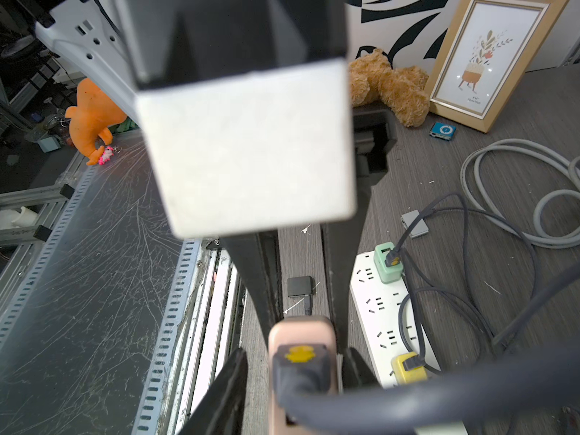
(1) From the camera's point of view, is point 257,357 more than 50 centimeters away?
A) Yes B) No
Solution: B
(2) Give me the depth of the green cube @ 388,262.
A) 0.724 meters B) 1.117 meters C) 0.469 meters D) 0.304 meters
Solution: D
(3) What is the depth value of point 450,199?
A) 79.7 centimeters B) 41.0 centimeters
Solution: B
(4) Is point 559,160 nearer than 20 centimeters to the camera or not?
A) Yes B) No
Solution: B
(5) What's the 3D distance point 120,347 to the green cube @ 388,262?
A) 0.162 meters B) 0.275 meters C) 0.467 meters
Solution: C
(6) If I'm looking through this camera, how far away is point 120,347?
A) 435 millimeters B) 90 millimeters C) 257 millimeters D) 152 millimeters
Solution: A
